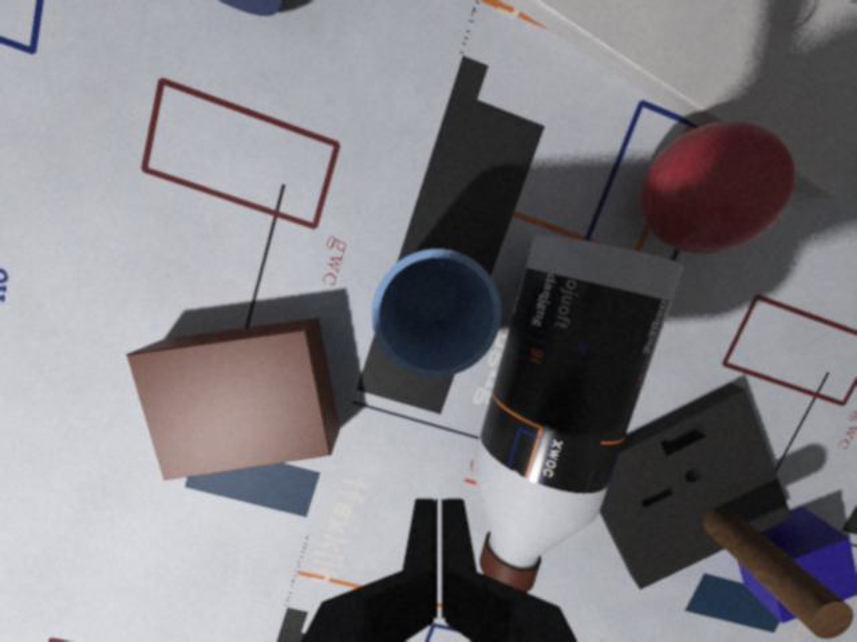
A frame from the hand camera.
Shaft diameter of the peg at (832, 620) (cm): 2
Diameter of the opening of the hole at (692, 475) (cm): 1
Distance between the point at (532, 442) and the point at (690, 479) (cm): 14
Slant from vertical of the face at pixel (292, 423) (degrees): 90
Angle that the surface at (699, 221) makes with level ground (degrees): 51
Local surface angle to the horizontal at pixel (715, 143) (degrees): 51
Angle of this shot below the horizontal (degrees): 78
